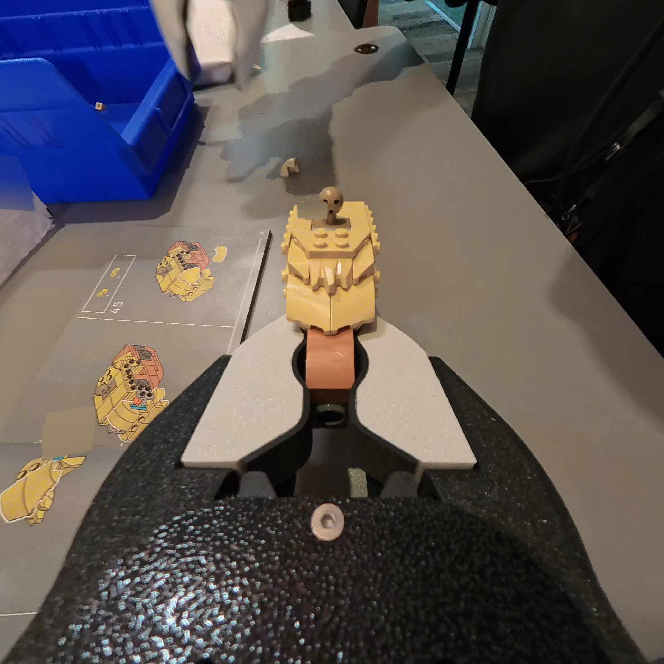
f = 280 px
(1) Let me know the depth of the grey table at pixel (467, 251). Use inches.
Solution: 8.5
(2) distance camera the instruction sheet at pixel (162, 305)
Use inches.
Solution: 7.9
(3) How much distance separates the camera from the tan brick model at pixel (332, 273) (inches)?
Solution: 3.9
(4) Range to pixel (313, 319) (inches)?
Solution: 3.9
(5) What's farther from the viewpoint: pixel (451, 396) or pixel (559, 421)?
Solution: pixel (559, 421)
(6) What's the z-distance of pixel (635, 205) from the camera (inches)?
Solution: 6.8
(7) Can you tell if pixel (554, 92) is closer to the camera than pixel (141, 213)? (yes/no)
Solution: Yes
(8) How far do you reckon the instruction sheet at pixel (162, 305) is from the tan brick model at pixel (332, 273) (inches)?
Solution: 6.3
